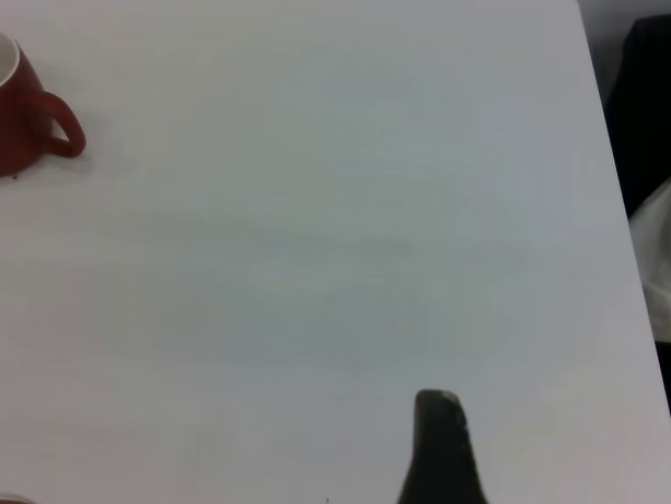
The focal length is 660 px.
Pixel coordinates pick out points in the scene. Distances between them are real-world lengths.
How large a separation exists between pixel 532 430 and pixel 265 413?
0.617 feet

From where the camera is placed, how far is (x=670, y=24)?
813mm

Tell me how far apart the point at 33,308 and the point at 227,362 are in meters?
0.146

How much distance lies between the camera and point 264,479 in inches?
17.33

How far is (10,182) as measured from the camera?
0.534 meters

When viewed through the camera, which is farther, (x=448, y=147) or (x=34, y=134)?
(x=448, y=147)

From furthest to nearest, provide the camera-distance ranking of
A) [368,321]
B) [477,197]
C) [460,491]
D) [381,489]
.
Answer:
[477,197] > [368,321] > [381,489] > [460,491]

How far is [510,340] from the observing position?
19.90 inches

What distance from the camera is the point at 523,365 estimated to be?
0.497 metres

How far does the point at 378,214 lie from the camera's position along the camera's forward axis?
1.809 ft

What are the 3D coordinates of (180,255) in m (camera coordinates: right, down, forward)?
(-0.120, 0.003, 0.515)

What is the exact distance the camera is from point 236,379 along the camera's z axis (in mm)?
472

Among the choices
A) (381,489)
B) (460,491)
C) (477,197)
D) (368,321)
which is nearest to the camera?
(460,491)

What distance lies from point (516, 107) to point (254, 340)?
330 mm

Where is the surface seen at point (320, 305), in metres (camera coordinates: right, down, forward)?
(-0.012, 0.041, 0.506)

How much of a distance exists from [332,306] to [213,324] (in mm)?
89

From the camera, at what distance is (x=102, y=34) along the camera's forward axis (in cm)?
62.1

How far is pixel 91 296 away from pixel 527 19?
0.499 meters

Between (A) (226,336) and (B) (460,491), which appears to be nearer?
(B) (460,491)

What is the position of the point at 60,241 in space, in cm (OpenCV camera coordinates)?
(-21.1, -0.8, 51.2)

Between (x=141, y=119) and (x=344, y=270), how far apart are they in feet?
0.731

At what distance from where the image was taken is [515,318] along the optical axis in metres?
0.515
